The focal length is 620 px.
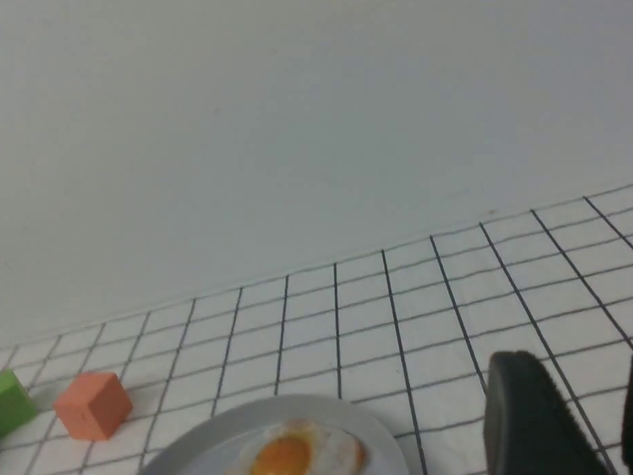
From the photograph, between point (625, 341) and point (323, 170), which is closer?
point (625, 341)

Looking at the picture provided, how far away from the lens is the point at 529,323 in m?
0.440

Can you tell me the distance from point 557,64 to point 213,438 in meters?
0.406

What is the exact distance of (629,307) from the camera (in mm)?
422

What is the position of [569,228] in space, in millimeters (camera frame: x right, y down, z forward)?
(219, -7, 531)

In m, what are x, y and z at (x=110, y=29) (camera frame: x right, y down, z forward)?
(-0.166, -0.168, 0.510)

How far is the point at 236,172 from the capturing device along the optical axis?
0.569 meters

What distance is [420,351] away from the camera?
17.67 inches

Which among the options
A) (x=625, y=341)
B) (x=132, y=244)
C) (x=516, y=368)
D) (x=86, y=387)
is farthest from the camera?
(x=132, y=244)

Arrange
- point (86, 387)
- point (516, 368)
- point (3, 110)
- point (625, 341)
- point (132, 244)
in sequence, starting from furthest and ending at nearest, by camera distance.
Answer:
1. point (132, 244)
2. point (3, 110)
3. point (86, 387)
4. point (625, 341)
5. point (516, 368)

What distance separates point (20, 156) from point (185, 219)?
15.2 cm

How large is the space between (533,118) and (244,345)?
0.321m

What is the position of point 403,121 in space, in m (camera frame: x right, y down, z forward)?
(0.077, -0.103, 0.546)

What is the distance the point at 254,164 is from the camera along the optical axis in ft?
1.855

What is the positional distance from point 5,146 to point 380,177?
1.100 feet

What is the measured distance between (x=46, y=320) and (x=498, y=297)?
1.484 feet

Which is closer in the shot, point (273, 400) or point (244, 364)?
point (273, 400)

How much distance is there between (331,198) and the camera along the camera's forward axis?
58.1cm

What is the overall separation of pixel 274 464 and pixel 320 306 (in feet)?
0.608

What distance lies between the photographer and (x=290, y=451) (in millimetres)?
385

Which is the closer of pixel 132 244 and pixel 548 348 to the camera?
pixel 548 348

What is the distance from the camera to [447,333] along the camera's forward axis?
457 millimetres

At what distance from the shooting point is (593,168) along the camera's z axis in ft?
1.856
